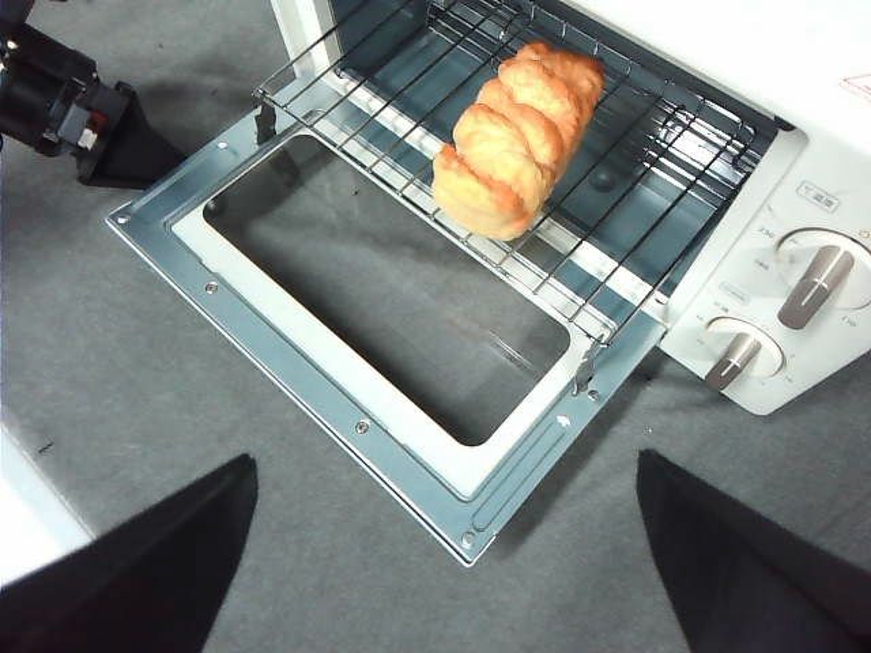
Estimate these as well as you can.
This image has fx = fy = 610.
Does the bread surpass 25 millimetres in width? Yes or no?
yes
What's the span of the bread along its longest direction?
97 millimetres
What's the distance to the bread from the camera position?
291 millimetres
